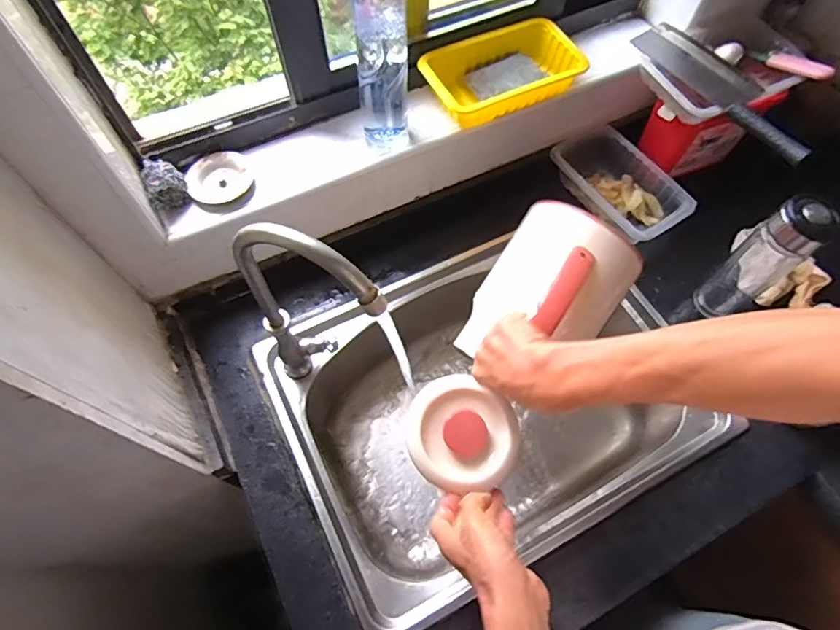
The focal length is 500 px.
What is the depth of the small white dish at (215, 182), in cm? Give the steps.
Edges: (184, 178), (254, 178)
Real span ≈ 9.1 cm
Span in the image = 254 − 184 = 70 px
Distance = focal length × real span ÷ span in the image = 500 × 9.1 ÷ 70 = 65.0 cm
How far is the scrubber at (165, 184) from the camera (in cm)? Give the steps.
Edges: (159, 158), (159, 210)
Real span ≈ 6.5 cm
Span in the image = 210 − 158 = 52 px
Distance = focal length × real span ÷ span in the image = 500 × 6.5 ÷ 52 = 62.5 cm
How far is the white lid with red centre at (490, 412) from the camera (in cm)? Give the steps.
Edges: (462, 373), (462, 495)
Real span ≈ 13.3 cm
Span in the image = 495 − 373 = 122 px
Distance = focal length × real span ÷ span in the image = 500 × 13.3 ÷ 122 = 54.5 cm
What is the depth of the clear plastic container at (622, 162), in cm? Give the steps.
Edges: (568, 138), (671, 228)
Real span ≈ 22.4 cm
Span in the image = √((671 − 568)² + (228 − 138)²) = 137 px
Distance = focal length × real span ÷ span in the image = 500 × 22.4 ÷ 137 = 81.8 cm
